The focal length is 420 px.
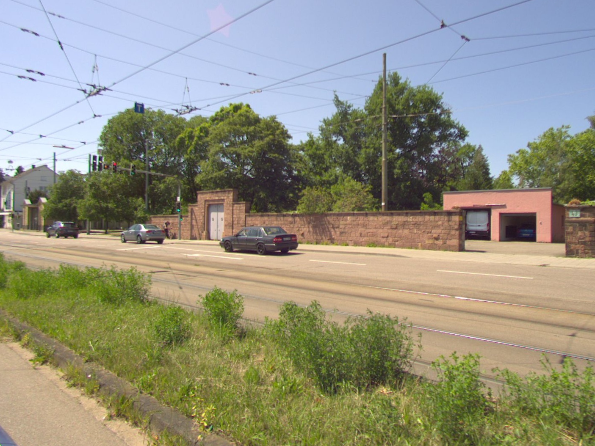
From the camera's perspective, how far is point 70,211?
209 feet

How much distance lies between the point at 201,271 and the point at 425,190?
1298 inches

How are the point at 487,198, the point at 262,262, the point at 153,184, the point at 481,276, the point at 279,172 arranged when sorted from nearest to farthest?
1. the point at 481,276
2. the point at 262,262
3. the point at 487,198
4. the point at 279,172
5. the point at 153,184

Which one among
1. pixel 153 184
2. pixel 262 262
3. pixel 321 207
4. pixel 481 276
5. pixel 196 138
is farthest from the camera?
pixel 153 184

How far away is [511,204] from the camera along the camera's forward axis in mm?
32356

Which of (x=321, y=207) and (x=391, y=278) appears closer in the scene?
(x=391, y=278)

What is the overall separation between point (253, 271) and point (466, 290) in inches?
276

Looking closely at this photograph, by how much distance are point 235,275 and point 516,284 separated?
8.03m

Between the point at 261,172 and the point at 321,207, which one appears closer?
the point at 321,207

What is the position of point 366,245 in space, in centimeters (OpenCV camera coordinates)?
(389, 121, 2347)

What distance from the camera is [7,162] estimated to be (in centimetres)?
5152

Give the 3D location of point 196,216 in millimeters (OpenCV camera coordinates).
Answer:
(-8365, -542, 35723)

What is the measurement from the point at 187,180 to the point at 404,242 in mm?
35449

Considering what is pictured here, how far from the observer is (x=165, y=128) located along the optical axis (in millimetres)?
45612

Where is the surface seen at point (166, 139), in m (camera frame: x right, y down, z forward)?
(-14.41, -8.97, 47.43)

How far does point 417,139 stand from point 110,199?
33.3 m

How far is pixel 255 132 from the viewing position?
1546 inches

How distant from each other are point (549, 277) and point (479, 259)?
478 centimetres

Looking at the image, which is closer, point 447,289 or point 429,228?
point 447,289

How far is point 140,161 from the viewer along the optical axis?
46.0m

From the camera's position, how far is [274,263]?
1760cm

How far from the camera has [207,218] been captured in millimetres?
34890

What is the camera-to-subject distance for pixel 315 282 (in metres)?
11.5
